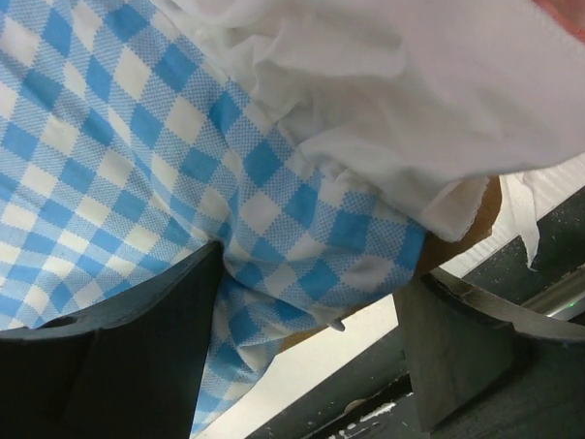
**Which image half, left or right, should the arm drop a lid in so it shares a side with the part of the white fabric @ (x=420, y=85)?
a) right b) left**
a) right

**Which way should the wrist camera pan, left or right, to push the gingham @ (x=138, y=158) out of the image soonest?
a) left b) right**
b) right

